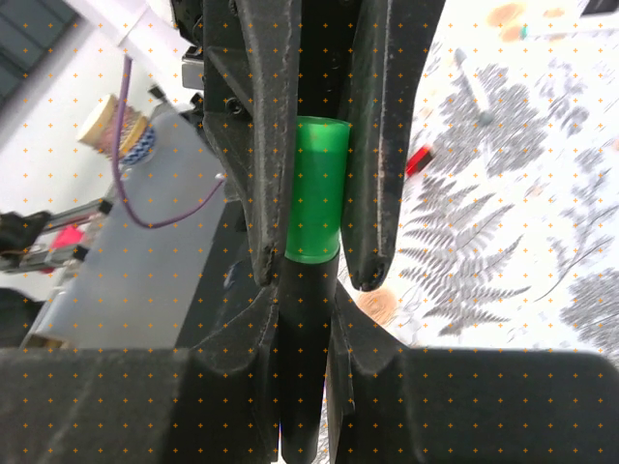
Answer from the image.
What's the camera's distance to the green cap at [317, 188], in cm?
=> 8.6
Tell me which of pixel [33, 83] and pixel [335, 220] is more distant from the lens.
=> pixel [33, 83]
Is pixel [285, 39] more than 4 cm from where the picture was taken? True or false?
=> True
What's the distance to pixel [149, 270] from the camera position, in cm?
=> 57.8
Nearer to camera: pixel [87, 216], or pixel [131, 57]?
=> pixel [131, 57]
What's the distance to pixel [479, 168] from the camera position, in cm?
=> 33.7
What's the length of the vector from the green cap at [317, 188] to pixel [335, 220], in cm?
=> 1.0
